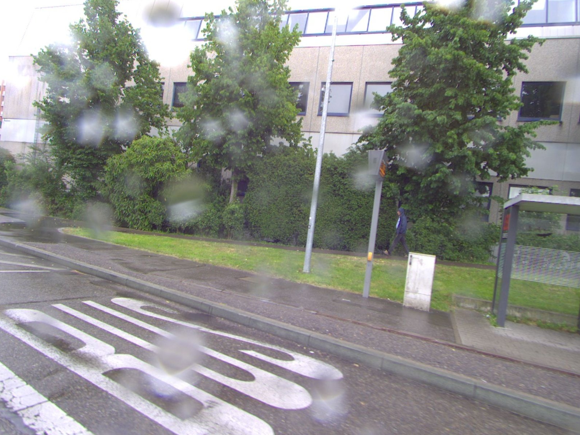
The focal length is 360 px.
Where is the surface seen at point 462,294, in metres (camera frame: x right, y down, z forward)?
(4.20, 1.82, 8.88)

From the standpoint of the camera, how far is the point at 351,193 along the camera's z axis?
585 inches

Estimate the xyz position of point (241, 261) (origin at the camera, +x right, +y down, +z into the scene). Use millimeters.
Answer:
(-1509, 1316, 11105)

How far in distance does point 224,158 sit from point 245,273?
8.21m

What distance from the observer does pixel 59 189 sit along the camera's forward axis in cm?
2068

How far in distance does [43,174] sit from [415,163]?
20.0m

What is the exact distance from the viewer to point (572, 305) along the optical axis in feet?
28.5

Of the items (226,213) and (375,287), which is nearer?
(375,287)

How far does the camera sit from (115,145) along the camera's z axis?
1921cm

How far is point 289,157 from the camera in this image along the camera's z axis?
629 inches

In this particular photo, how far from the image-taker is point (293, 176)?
15.4 m

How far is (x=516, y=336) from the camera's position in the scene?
6.64 m

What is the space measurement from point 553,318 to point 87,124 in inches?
802

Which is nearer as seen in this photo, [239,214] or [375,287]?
[375,287]

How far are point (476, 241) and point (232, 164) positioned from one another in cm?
1065

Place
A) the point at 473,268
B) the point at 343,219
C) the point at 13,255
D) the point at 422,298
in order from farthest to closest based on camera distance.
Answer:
1. the point at 343,219
2. the point at 473,268
3. the point at 13,255
4. the point at 422,298

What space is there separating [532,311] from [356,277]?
408 centimetres

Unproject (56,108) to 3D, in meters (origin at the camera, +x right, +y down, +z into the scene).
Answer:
(-12.06, -5.40, 18.15)

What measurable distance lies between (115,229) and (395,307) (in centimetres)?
1372

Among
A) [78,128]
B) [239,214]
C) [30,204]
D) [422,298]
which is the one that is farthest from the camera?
[30,204]

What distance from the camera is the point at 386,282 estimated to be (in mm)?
9811

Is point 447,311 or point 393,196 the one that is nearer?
point 447,311

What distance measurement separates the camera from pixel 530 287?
31.2 ft
